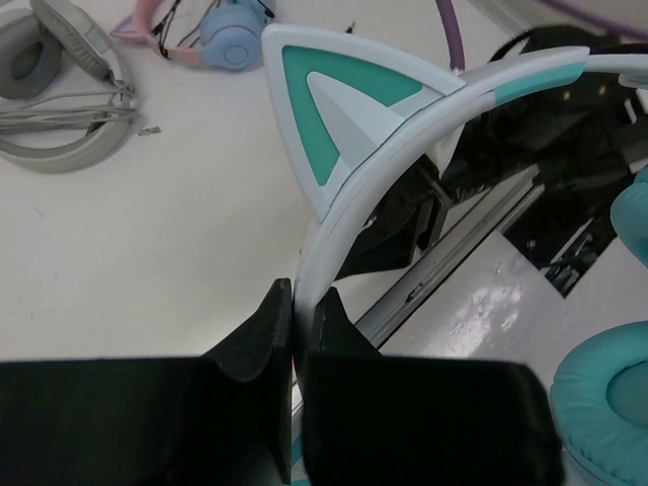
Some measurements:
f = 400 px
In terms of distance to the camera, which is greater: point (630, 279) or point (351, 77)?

Point (630, 279)

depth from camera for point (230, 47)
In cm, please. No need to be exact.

54 cm

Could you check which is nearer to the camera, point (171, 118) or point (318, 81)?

Point (318, 81)

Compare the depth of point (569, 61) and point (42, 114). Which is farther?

Point (42, 114)

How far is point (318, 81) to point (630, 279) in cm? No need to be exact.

63 cm

